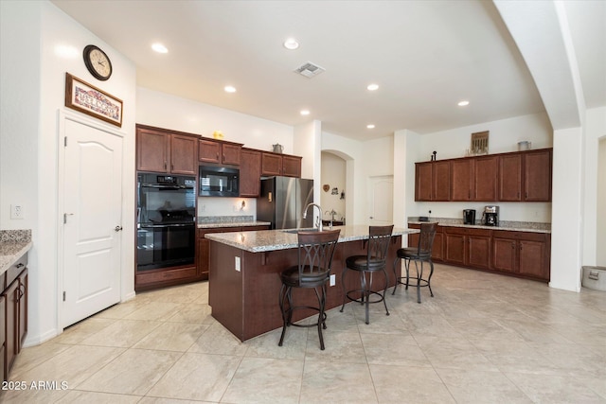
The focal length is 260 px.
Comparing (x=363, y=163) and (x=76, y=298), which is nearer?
(x=76, y=298)

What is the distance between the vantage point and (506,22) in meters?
2.09

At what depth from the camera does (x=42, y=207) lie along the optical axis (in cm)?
227

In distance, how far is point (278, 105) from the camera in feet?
15.0

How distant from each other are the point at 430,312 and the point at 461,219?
3552 millimetres

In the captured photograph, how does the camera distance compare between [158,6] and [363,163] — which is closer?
[158,6]

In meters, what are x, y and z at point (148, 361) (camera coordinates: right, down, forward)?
(-1.23, 1.27, 2.03)

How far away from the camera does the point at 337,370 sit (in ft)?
6.40

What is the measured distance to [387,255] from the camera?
3799mm

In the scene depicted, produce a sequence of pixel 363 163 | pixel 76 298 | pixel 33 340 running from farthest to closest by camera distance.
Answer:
pixel 363 163
pixel 76 298
pixel 33 340

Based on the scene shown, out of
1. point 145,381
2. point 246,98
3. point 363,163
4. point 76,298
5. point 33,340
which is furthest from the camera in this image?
point 363,163

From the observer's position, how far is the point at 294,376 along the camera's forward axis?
1887 mm

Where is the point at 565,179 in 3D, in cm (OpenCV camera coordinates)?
(403, -35, 394)

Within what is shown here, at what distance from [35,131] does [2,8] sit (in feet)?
3.21

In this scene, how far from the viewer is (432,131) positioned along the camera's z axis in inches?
241

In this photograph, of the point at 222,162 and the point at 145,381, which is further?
the point at 222,162

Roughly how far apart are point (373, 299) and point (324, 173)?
530 centimetres

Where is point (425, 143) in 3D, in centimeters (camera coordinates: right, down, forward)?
(303, -145, 633)

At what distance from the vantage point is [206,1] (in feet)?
7.27

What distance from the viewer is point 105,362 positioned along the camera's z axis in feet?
6.59

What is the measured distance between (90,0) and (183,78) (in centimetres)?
137

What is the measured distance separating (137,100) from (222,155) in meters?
1.47

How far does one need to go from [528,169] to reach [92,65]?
21.6ft
